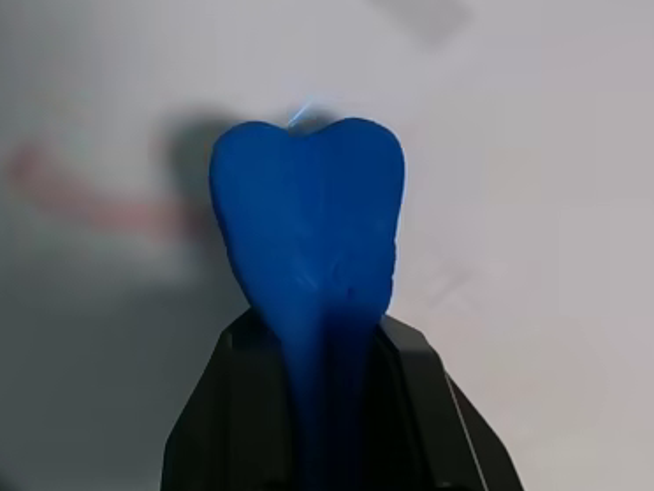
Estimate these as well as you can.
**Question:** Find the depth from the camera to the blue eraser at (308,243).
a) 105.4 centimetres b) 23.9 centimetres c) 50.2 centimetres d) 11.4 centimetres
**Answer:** d

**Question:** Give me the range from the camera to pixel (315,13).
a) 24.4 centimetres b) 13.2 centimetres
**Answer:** b

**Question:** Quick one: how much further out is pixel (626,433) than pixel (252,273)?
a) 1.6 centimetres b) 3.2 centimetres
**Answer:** b

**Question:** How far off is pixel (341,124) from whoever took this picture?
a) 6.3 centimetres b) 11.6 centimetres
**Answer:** b

